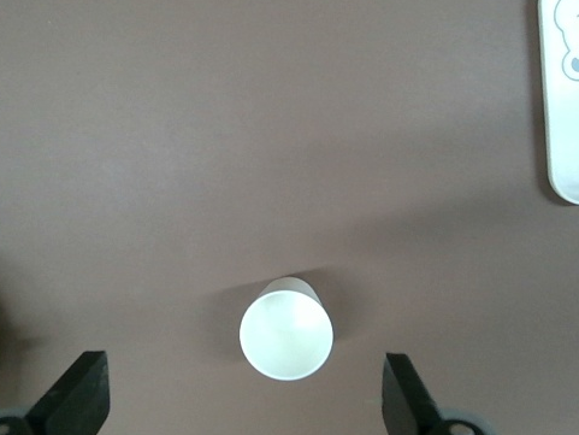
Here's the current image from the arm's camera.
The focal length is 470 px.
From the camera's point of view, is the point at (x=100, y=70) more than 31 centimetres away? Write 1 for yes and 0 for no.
1
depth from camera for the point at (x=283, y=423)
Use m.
0.489 metres
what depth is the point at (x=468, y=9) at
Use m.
0.434 metres
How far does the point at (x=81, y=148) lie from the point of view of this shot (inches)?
17.6 inches
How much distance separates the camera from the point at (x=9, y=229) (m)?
0.457 metres
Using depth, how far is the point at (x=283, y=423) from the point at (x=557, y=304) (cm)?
30.2 centimetres
